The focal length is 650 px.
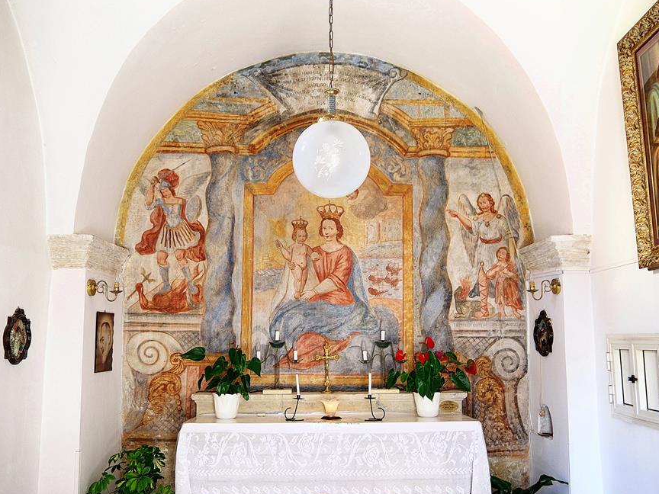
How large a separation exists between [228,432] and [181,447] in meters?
0.39

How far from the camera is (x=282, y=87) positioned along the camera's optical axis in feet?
21.5

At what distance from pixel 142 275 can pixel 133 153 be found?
3.84ft

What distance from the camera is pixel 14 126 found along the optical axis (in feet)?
15.6

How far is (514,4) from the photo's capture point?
5024 millimetres

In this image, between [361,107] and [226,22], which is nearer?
[226,22]

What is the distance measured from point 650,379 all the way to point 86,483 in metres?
4.44

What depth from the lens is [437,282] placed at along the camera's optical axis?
250 inches

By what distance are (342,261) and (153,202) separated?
6.38 ft

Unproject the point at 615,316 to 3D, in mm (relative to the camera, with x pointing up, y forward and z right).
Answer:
(-536, 4939, 2201)

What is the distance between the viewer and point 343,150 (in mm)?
4117

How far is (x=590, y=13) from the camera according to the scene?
4.92 meters

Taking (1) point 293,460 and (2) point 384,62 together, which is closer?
(1) point 293,460

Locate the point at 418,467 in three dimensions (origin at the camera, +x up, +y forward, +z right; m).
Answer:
(-1.81, 5.28, 0.73)

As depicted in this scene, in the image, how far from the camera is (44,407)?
17.0 ft

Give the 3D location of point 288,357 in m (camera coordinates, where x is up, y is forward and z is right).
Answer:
(-1.06, 6.24, -0.39)

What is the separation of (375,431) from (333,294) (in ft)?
4.90

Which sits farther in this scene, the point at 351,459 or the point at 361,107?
the point at 361,107

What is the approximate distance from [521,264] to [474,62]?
6.59 feet

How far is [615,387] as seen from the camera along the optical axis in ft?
16.3

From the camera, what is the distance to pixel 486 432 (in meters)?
6.17
